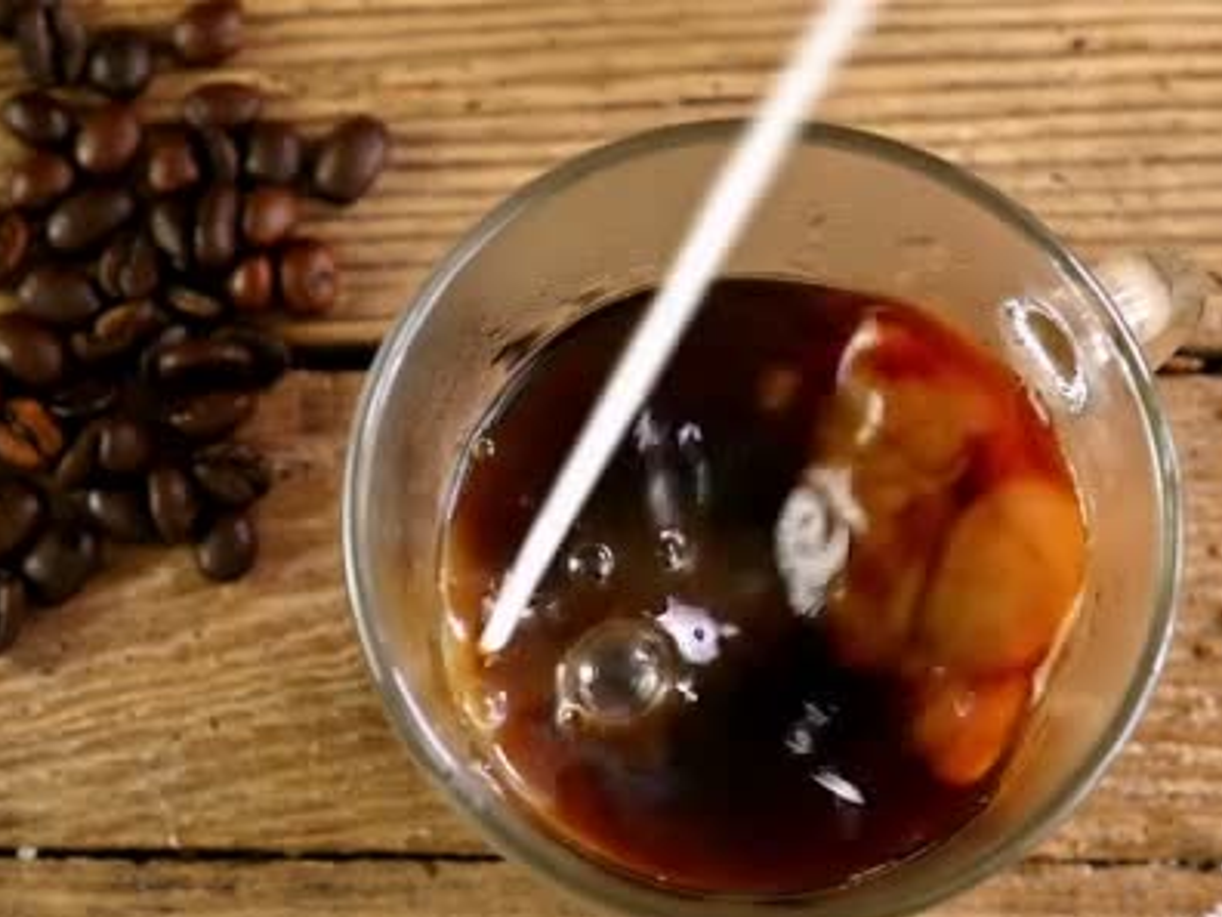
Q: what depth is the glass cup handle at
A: About 36.3 centimeters.
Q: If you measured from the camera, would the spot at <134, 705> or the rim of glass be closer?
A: The rim of glass is nearer.
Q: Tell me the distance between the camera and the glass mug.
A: Estimated at 36.4 centimeters.
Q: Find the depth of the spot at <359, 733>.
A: 40.4 centimeters, roughly.
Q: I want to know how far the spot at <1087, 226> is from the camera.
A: Around 41.1 centimeters.
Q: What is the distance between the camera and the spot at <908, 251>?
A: Estimated at 36.1 centimeters.
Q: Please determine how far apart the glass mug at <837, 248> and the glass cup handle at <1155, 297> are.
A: Just about 3.4 centimeters.
